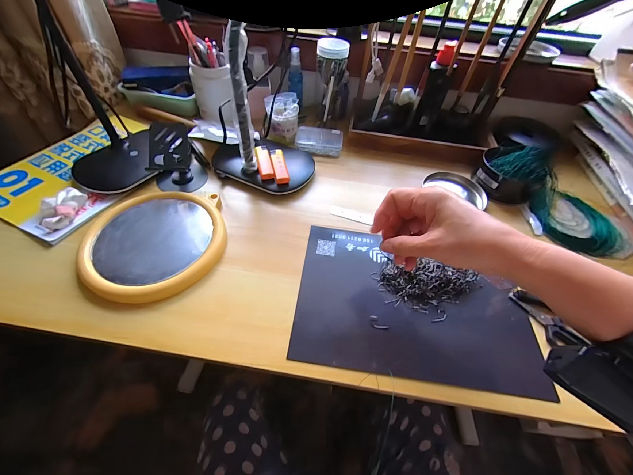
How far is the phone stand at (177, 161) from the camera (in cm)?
45.4
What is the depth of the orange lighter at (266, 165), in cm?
48.0
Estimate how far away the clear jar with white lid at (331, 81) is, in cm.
56.2
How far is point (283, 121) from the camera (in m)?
0.513
